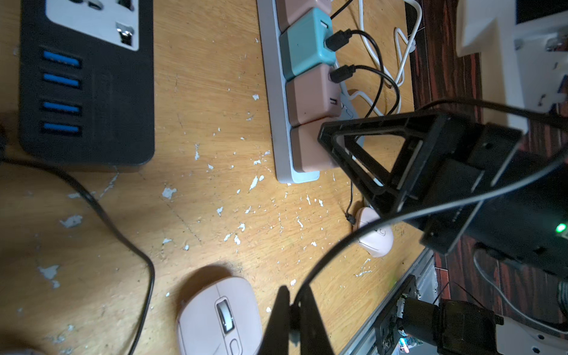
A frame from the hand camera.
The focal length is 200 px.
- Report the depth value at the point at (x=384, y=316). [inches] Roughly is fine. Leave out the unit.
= 14
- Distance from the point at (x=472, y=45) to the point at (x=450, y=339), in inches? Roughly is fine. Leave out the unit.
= 15
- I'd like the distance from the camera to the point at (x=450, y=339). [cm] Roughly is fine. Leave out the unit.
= 30
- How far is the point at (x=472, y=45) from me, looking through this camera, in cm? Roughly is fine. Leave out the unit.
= 12
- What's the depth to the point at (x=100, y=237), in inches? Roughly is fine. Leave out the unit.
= 5
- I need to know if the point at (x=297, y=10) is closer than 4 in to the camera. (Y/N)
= N.
